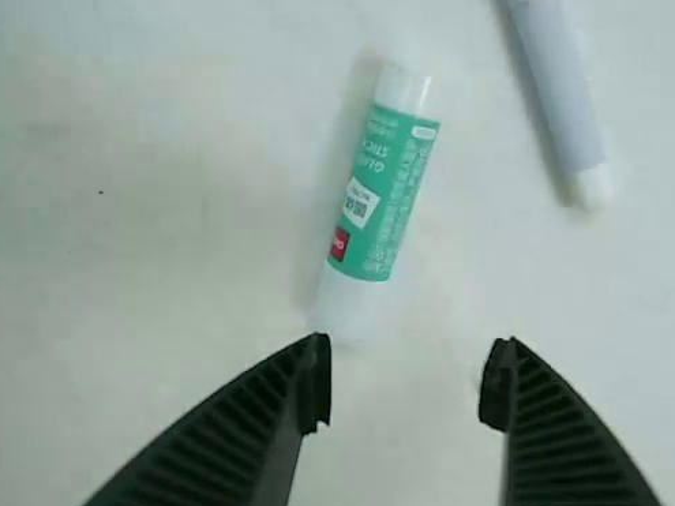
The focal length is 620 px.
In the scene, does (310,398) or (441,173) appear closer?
(310,398)

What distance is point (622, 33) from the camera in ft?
0.538

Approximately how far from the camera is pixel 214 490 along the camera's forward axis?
90mm

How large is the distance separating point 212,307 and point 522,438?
0.127 metres

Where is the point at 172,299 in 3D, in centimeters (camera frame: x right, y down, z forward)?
(-5.4, 1.5, 20.2)

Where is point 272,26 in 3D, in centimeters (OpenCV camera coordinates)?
(-1.8, -6.1, 17.0)

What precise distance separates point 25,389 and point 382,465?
0.129 meters

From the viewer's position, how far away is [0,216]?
0.196m

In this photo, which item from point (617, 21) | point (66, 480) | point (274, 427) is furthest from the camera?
point (66, 480)

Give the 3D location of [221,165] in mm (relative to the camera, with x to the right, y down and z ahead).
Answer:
(-34, -26, 185)

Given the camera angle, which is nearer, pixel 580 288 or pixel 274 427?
pixel 274 427

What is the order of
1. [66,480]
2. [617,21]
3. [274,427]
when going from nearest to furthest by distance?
[274,427] < [617,21] < [66,480]

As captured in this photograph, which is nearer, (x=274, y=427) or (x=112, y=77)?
(x=274, y=427)

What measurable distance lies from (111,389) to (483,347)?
12.9 cm

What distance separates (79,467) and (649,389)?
203 mm

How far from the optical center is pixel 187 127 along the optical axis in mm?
182

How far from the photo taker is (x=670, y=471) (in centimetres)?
21.2

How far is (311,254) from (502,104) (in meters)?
0.071

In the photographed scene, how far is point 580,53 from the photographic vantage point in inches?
6.51

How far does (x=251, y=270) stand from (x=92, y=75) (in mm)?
72

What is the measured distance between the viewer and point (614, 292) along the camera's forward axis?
19.0 centimetres

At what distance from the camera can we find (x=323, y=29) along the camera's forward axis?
0.169 meters

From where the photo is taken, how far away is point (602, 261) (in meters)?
0.187
